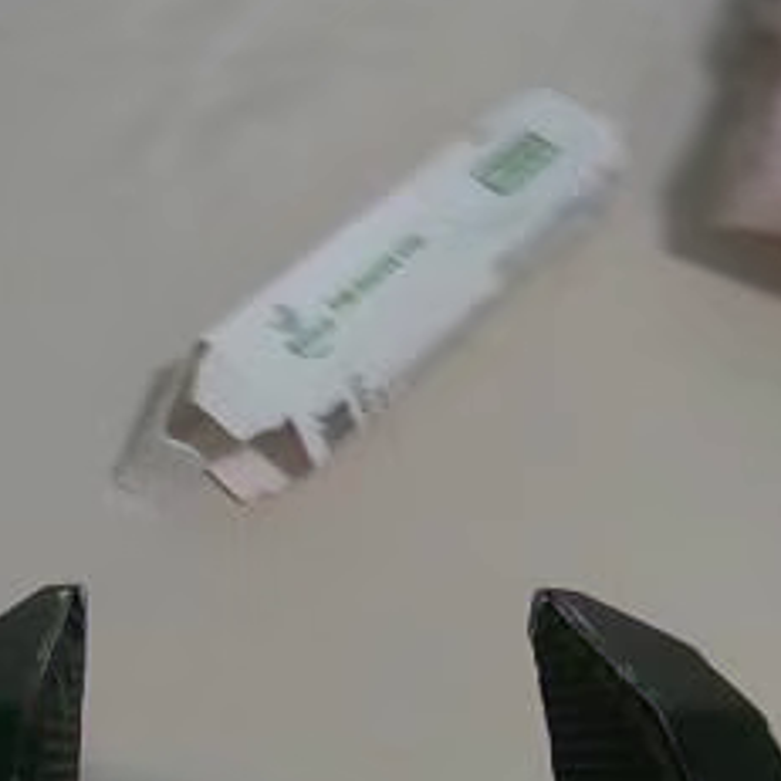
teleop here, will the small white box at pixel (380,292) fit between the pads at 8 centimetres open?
yep
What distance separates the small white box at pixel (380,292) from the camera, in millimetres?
355
